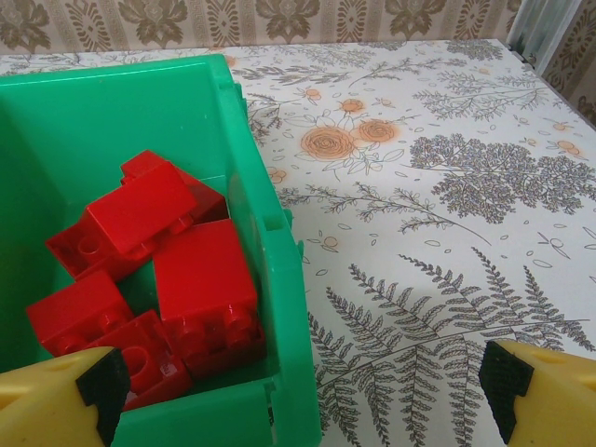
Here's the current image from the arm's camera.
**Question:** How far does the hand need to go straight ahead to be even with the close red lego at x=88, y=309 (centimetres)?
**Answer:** That'd be 4.7 cm.

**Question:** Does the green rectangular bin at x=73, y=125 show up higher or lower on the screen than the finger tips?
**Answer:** In the picture, the green rectangular bin at x=73, y=125 appears higher than the finger tips.

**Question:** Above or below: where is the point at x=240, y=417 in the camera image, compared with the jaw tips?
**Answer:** The point at x=240, y=417 appears below the jaw tips in the camera image.

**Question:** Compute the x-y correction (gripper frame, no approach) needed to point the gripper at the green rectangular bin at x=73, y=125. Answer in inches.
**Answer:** It's 4.7 in to the left and 1.5 in up in the gripper's frame.

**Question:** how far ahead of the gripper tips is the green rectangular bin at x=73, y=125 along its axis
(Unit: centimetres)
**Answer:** 12.5 cm more.

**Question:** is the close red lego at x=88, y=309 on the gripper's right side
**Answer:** no

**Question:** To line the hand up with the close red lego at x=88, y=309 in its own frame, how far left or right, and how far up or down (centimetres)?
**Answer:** In the gripper frame, pointing the fingers straight at the close red lego at x=88, y=309 calls for a shift of 8.5 cm to the left and 2.0 cm down.

